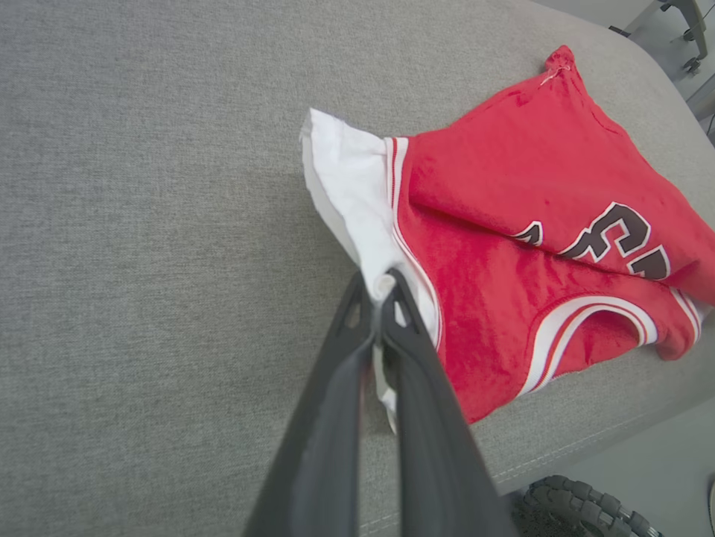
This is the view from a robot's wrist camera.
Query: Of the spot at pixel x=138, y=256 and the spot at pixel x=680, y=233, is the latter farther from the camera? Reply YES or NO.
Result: YES
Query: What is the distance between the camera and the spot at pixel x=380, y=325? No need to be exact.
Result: 3 in
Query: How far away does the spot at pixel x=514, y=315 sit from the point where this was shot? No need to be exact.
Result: 9 in
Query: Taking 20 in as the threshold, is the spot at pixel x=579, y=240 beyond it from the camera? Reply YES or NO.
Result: NO
